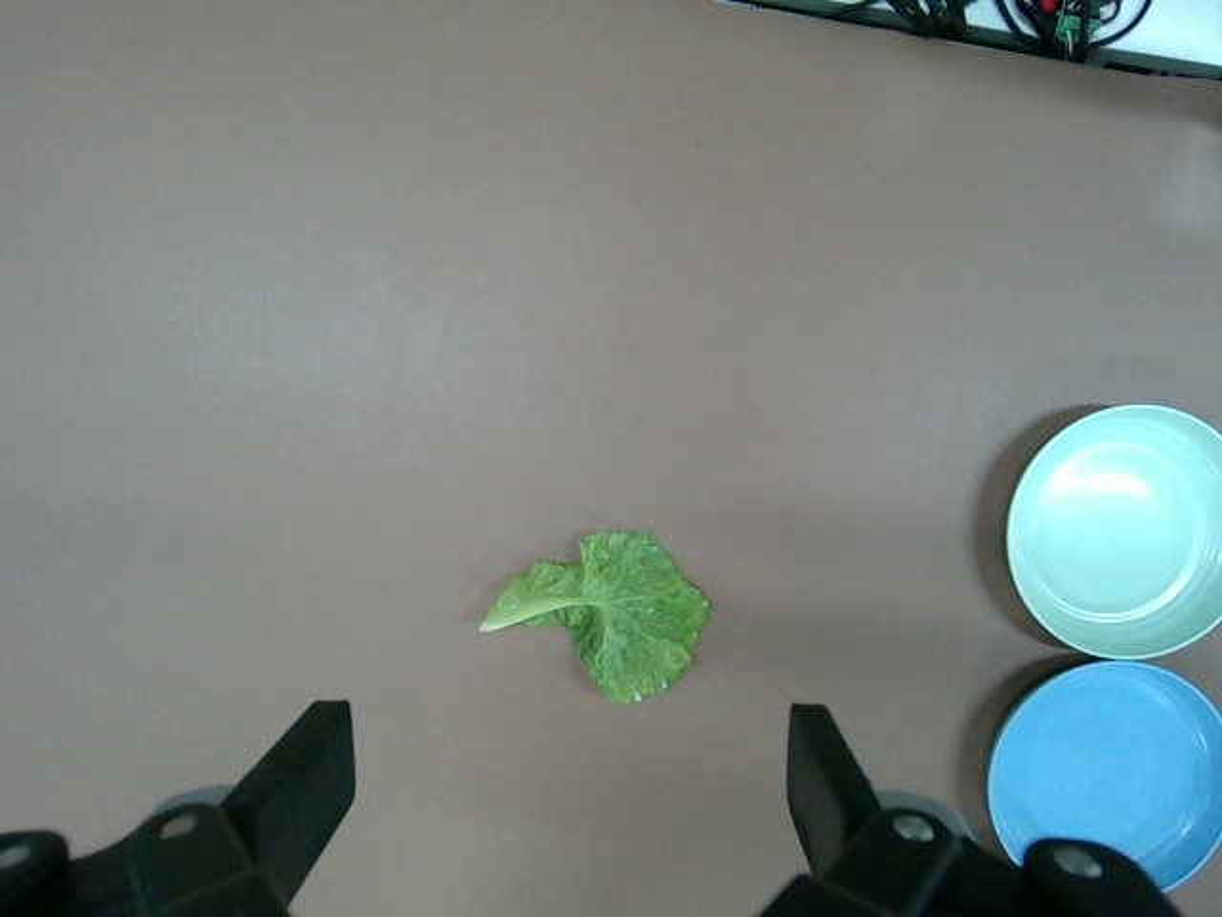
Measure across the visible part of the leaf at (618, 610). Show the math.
Real span: about 14.0 cm
Edge pixels: (533, 565), (692, 649)
Apparent span = sqrt((692 - 533)^2 + (649 - 565)^2) = 180 px
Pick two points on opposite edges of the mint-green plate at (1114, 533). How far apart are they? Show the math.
Real span: about 19.6 cm
Edge pixels: (1114, 407), (1114, 658)
Apparent span = 658 - 407 = 251 px
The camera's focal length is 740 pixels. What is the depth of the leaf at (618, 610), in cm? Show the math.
Distance = focal length * real span / apparent span = 740 * 14.0 / 180 = 57.6 cm
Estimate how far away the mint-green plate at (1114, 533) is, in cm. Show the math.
Distance = focal length * real span / apparent span = 740 * 19.6 / 251 = 57.8 cm
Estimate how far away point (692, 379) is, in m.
0.579
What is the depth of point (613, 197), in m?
0.569
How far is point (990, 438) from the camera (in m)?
0.585
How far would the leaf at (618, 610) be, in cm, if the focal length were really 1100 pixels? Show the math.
Distance = focal length * real span / apparent span = 1100 * 14.0 / 180 = 85.6 cm
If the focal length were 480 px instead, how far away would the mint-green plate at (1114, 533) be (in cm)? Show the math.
Distance = focal length * real span / apparent span = 480 * 19.6 / 251 = 37.5 cm
